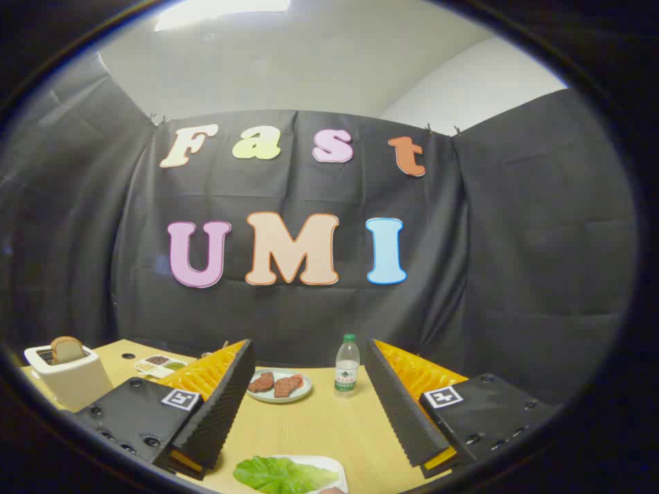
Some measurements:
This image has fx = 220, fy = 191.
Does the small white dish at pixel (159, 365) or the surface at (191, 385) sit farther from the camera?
the small white dish at pixel (159, 365)
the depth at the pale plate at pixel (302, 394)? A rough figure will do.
18 in
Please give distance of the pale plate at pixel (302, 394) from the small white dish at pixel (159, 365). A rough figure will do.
19 in
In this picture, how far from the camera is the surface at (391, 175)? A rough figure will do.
39 in
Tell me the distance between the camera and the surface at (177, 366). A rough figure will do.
20 in
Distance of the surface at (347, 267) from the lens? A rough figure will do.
35 in
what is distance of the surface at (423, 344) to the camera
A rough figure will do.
34 in
